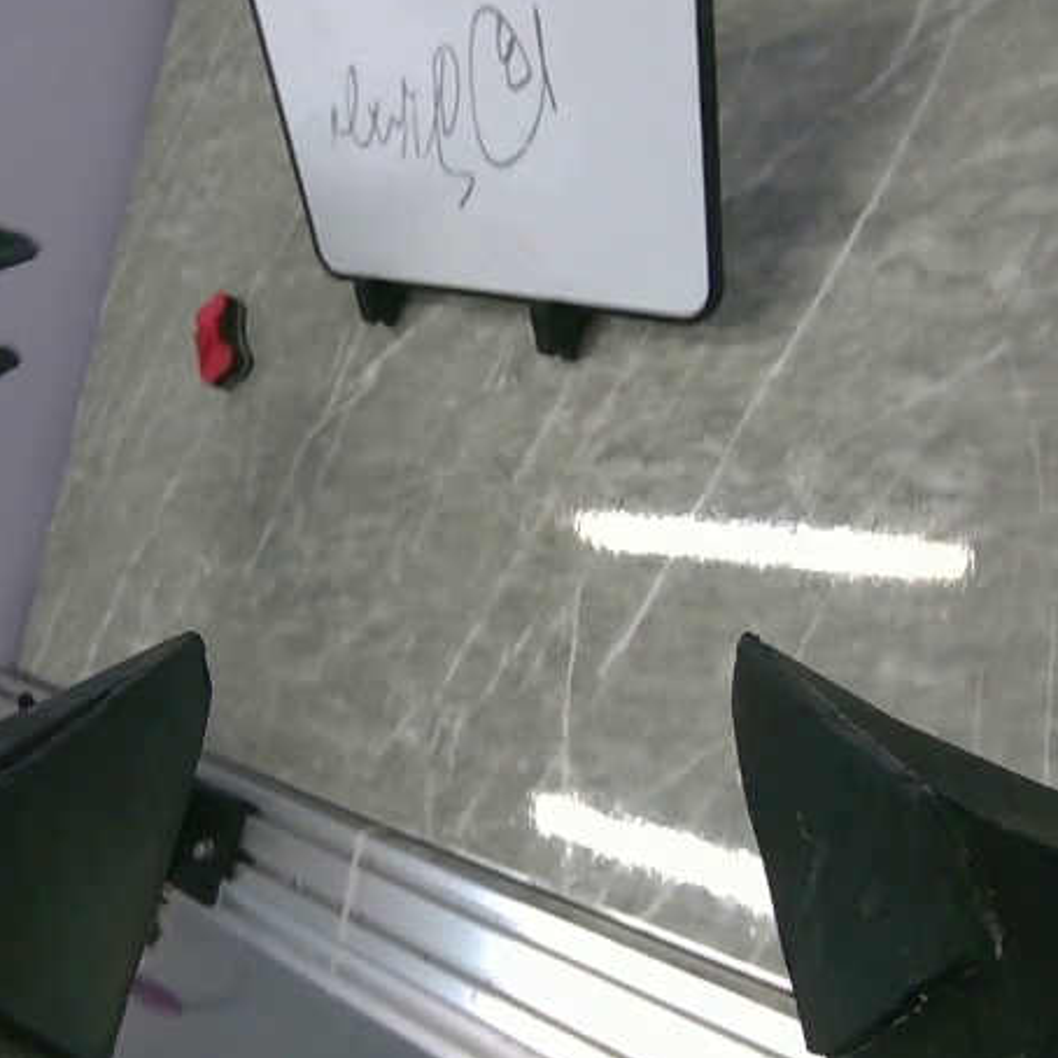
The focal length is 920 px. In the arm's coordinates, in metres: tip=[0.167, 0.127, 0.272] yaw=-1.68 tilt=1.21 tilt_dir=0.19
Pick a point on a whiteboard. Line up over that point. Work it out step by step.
Whiteboard: at (513, 143)
Going straight down, the gripper lands at: (927, 717)
Offset right in the picture ≈ -0.139 m
Offset up in the picture ≈ 0.274 m
Picture right, in the arm's axes = (cos(yaw), sin(yaw)) = (cos(-1.68), sin(-1.68)) = (-0.109, -0.994)
Picture up, in the arm's axes = (-sin(yaw), cos(yaw)) = (0.994, -0.109)
Move = offset right × picture right + offset up × picture up = -0.139 × (-0.109, -0.994) + 0.274 × (0.994, -0.109) = (0.288, 0.108) m
Target = tip + move = (0.167, 0.127) + (0.288, 0.108) = (0.455, 0.235) m
Distance to move = √(0.288² + 0.108²) = 0.308 m
Lined up before the move (within 0.02 m)? 0.308 ≥ 0.02, so no
